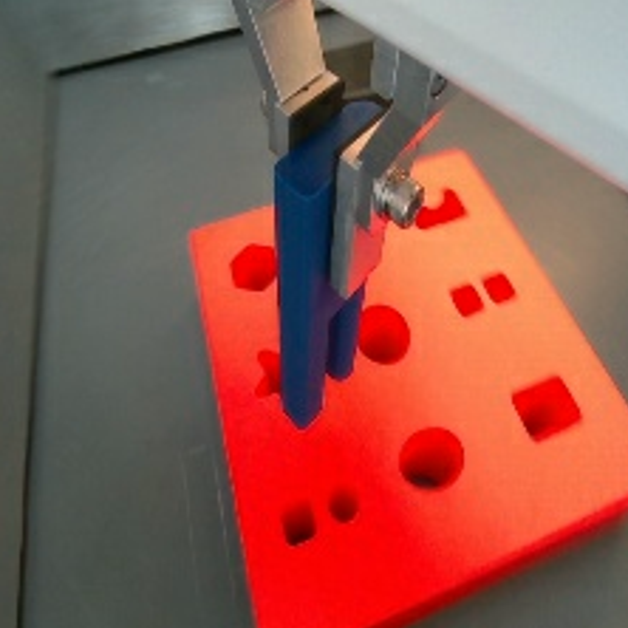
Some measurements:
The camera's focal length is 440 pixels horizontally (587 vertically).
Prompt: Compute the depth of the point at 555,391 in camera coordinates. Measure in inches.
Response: The depth is 10.8 in.

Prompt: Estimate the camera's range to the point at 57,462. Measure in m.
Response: Depth: 0.297 m.

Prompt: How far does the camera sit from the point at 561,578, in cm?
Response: About 26.2 cm from the camera.

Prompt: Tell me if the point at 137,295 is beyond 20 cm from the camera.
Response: Yes.

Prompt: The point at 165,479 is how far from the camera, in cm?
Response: Somewhere near 29.1 cm.

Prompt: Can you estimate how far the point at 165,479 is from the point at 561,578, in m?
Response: It's about 0.251 m.

